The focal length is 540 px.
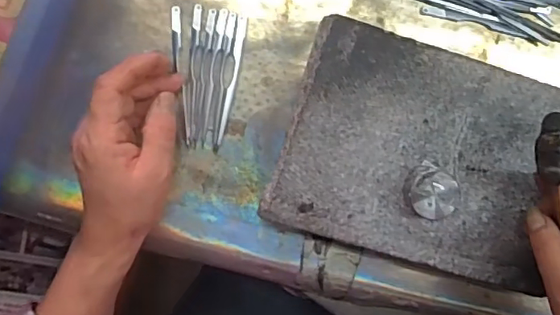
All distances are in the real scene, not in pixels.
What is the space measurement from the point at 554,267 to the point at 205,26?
306 millimetres

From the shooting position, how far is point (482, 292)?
449 mm

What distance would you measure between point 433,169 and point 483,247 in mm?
78

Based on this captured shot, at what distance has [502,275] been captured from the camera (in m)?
0.388

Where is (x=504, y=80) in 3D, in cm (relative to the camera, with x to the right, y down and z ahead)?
(16.3, -5.6, 37.1)

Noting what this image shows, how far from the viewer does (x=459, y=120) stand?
1.234 ft

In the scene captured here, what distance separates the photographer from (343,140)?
0.380m

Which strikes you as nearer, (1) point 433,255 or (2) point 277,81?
(1) point 433,255

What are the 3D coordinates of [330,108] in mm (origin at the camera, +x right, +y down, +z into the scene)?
(37, -36, 377)

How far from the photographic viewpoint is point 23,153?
1.446 feet

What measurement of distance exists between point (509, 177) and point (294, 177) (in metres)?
0.156

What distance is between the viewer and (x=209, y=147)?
1.444 ft

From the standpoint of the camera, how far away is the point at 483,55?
42.6 centimetres

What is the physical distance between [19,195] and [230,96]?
180 millimetres

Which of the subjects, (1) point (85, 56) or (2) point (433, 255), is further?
(1) point (85, 56)

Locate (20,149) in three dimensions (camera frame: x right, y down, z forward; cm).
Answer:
(-19.5, -0.8, 43.8)

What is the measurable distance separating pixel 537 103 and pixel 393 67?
0.109 meters

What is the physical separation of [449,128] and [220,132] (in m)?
0.179

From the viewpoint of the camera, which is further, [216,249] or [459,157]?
[216,249]

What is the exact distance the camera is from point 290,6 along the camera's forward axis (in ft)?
1.399

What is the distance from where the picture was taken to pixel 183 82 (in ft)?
1.416
